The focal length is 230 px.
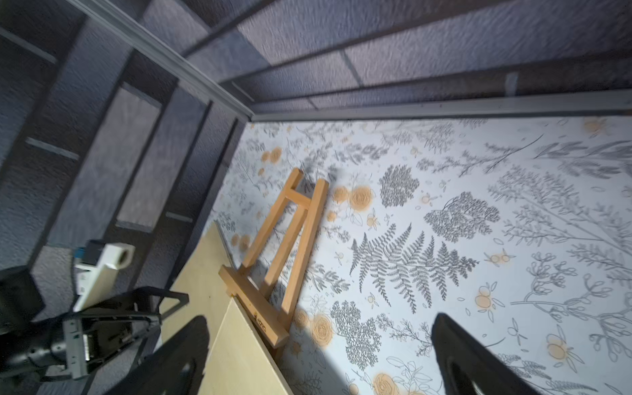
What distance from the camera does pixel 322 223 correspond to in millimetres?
391

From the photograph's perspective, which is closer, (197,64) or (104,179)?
(104,179)

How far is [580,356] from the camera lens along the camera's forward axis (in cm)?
18.3

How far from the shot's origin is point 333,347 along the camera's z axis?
1.027 feet

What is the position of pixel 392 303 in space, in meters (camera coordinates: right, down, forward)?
(0.096, 0.124, 0.283)

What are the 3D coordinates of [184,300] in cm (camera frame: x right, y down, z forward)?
(-22.7, 16.6, 39.2)

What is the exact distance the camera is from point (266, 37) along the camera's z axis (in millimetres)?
393

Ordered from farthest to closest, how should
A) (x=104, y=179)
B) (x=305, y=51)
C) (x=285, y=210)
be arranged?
(x=104, y=179) → (x=285, y=210) → (x=305, y=51)

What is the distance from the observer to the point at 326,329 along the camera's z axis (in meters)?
0.328

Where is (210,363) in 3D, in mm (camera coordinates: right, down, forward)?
(-201, 295, 431)

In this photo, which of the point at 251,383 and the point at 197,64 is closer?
the point at 251,383

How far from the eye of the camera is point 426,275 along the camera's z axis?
0.269 metres

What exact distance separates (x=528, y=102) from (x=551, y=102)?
20 millimetres

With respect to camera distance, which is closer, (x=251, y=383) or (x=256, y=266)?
(x=251, y=383)

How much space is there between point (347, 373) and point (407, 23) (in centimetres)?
41.9

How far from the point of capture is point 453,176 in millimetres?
283

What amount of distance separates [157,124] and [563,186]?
754 millimetres

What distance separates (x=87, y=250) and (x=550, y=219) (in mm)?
559

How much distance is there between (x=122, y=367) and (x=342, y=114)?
83.9cm

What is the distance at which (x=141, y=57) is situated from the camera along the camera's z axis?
1.756ft

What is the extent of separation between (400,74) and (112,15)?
59.2 centimetres

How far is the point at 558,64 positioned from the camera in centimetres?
25.0

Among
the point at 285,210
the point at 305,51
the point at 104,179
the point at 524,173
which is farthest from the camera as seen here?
the point at 104,179
